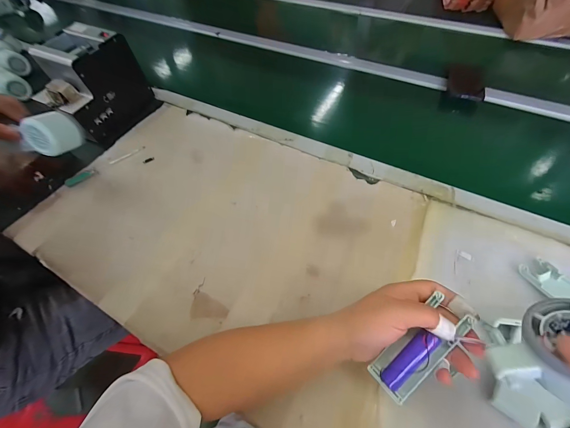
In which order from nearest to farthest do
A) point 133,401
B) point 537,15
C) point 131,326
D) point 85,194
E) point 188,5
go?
point 133,401 < point 131,326 < point 85,194 < point 537,15 < point 188,5

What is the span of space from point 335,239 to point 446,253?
6.48 inches

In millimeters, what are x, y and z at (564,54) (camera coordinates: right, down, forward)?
(776, -442, 681)

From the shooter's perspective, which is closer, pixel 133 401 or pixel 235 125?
pixel 133 401

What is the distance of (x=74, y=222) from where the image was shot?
17.28 inches

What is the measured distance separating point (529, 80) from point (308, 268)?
94.2cm

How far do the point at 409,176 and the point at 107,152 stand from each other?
23.69 inches

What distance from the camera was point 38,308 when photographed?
0.511 m

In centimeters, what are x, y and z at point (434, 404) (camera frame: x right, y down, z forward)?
(16.5, 20.9, 27.0)

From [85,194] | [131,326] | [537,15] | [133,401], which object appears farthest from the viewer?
[537,15]

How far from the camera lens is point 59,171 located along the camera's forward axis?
1.539 feet

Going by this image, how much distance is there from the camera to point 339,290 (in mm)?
349

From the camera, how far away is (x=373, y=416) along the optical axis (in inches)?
10.58

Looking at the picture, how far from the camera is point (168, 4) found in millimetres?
1141

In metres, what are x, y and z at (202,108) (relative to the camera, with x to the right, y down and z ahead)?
(-0.184, -0.235, 0.548)

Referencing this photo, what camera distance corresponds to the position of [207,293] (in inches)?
14.02

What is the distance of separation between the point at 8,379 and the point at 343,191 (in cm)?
72.3

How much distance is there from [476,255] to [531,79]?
76.2cm

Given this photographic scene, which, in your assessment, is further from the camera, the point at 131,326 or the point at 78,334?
the point at 78,334

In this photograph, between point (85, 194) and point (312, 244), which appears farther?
point (85, 194)

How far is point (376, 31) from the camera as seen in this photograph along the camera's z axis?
44.03 inches

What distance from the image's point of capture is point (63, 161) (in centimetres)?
46.9

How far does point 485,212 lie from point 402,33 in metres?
1.111
